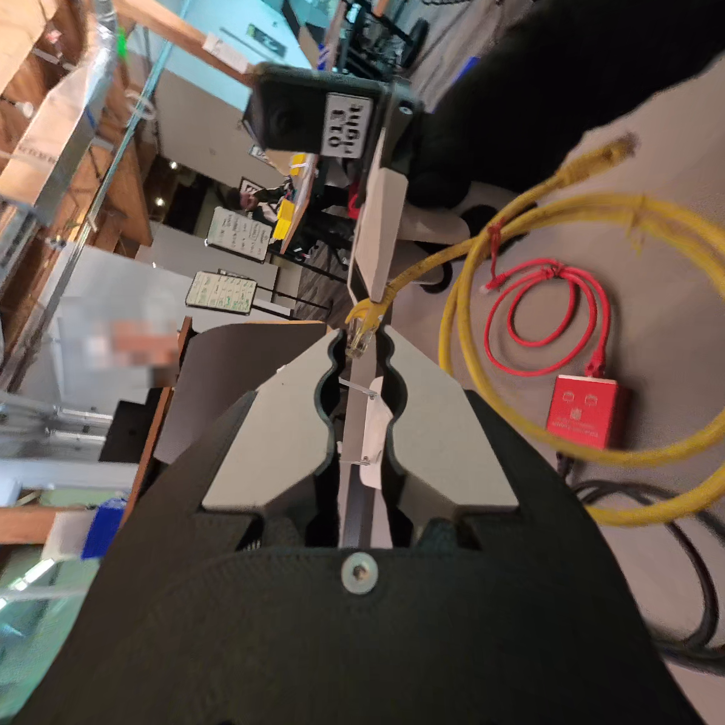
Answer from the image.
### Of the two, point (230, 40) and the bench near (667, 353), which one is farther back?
Point (230, 40).

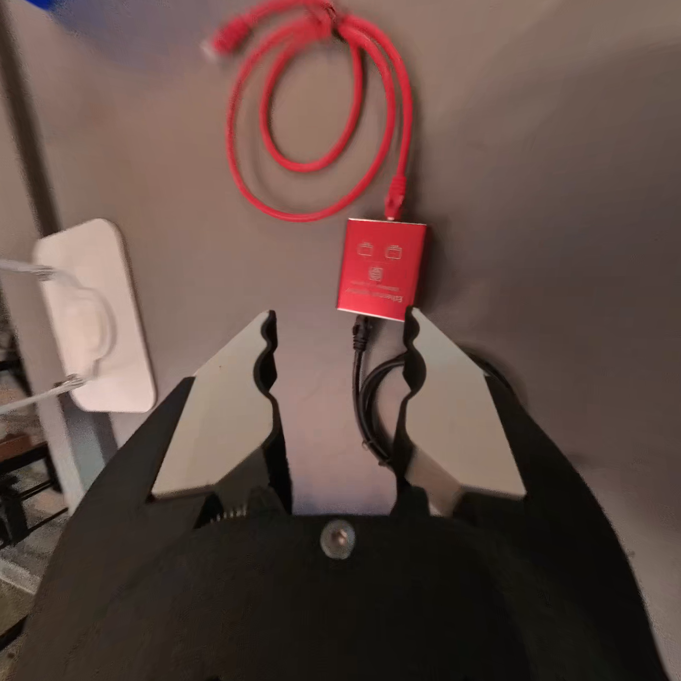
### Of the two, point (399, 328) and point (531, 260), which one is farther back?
Point (399, 328).

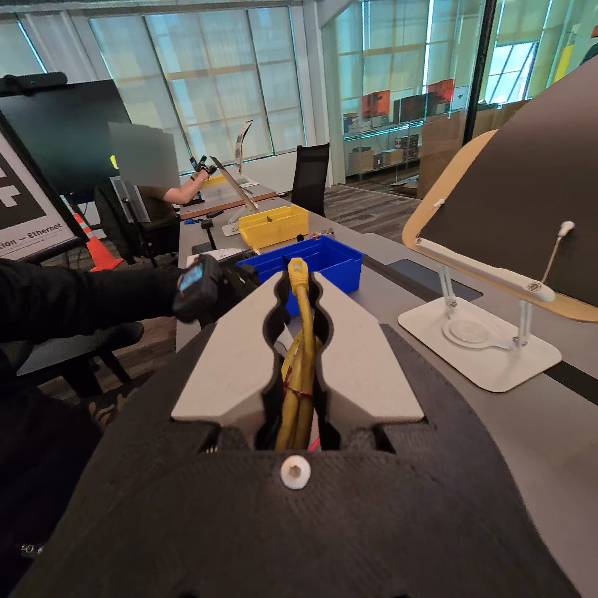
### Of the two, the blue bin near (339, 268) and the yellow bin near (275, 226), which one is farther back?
The yellow bin.

